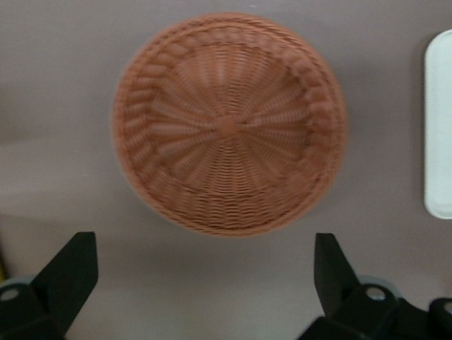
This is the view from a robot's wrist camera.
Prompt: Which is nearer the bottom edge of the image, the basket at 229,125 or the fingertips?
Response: the fingertips

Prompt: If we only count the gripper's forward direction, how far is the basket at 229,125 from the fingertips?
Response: 344 millimetres

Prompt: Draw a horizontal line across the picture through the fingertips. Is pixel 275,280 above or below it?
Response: below

